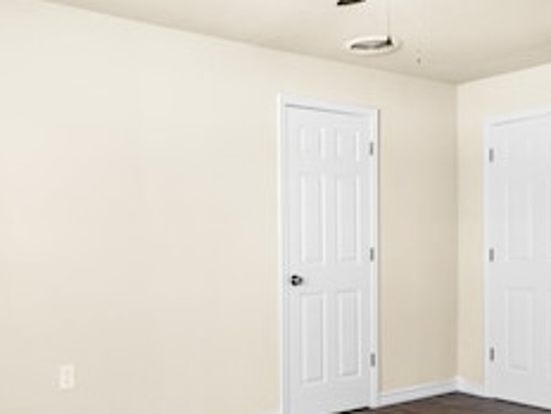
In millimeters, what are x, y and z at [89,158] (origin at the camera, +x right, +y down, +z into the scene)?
(-1026, -261, 3873)

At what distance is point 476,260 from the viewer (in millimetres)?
5762

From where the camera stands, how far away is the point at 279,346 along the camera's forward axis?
4.67 m

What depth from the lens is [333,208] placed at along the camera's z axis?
5047 mm

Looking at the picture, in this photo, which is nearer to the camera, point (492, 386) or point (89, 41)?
point (89, 41)

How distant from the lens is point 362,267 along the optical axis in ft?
17.0

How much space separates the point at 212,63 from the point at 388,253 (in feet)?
6.39

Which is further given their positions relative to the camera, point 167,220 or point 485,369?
point 485,369

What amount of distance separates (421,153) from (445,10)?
5.56 ft

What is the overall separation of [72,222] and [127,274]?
1.43 feet

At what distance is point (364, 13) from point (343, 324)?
2123mm

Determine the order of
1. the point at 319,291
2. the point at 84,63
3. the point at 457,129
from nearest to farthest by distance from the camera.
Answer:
the point at 84,63 < the point at 319,291 < the point at 457,129

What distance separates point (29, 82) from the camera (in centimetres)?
370

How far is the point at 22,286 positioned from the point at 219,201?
134cm

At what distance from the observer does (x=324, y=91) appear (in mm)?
5038

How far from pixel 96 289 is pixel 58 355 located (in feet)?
1.35

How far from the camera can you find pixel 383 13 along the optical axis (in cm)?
410

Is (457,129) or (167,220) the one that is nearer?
(167,220)

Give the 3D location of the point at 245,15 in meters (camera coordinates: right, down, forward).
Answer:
(-0.18, -1.06, 4.08)

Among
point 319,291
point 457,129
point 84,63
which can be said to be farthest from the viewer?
point 457,129

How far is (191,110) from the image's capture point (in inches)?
171

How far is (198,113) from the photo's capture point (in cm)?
437

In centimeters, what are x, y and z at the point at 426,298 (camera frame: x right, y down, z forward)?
(115, 72, 562)
